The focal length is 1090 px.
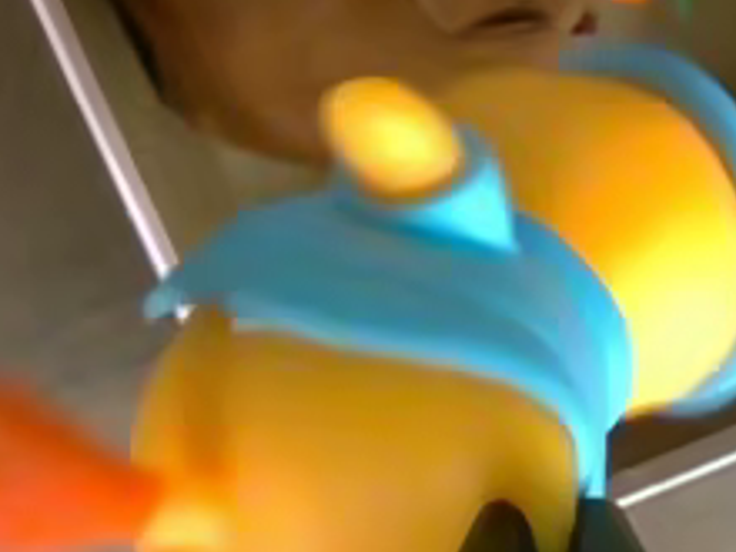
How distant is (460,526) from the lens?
98 millimetres

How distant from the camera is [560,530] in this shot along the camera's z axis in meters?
0.10

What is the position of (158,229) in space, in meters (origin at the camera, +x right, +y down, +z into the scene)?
(-0.044, -0.011, 0.250)

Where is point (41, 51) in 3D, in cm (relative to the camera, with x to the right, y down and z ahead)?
(-9.4, -6.7, 33.7)

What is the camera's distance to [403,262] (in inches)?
4.35

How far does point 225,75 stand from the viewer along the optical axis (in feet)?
0.86

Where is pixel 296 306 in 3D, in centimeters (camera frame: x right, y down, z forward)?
(-0.6, 0.3, 11.0)

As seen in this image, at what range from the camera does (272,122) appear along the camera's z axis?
0.874ft

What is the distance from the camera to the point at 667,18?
31.9 cm

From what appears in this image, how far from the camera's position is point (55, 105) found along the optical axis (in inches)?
13.42

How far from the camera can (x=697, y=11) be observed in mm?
317

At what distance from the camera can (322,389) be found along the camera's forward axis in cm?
10.6
